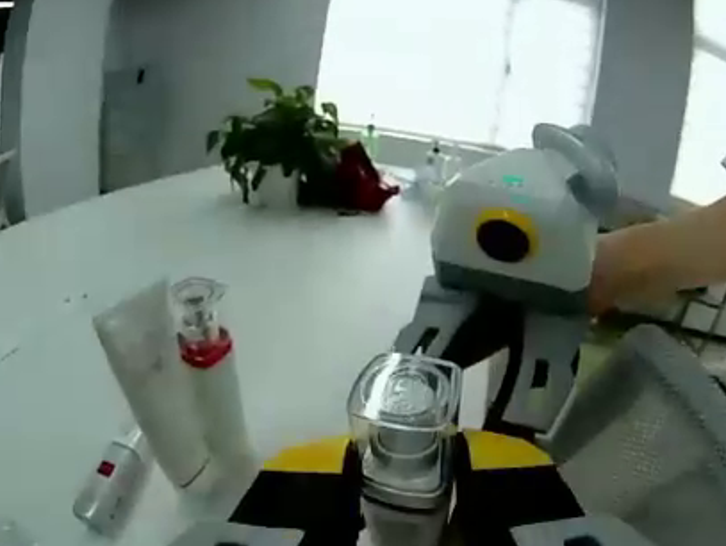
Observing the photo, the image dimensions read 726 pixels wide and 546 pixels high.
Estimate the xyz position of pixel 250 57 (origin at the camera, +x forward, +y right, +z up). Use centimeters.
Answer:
(235.7, -85.8, 154.7)

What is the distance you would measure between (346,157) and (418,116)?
1.428m

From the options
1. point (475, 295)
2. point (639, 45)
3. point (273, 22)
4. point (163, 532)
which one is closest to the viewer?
point (475, 295)

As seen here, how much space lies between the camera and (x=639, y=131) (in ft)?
5.748

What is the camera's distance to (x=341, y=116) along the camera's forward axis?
2.366 m

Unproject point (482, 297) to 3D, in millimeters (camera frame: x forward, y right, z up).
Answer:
(181, 59, -12)

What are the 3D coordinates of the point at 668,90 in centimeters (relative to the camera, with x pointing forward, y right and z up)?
(157.7, 188.3, 114.7)

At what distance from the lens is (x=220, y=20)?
7.545 feet

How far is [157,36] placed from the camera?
246.3 cm

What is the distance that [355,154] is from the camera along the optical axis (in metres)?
1.045

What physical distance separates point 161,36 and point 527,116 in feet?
9.893

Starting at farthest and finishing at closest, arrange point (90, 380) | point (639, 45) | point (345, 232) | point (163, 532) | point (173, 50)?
point (173, 50) → point (639, 45) → point (345, 232) → point (90, 380) → point (163, 532)

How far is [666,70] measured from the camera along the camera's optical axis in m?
1.533

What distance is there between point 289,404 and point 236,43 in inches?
111.54

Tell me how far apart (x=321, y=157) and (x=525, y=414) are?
0.858 meters

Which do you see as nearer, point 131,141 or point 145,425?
point 145,425

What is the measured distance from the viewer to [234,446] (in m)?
0.284

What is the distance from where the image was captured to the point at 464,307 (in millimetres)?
181

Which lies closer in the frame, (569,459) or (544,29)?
(569,459)

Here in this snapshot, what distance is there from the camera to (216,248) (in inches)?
28.50

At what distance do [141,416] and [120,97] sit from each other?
3.750m

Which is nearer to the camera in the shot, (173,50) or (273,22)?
(273,22)

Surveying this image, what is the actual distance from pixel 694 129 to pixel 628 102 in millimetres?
539
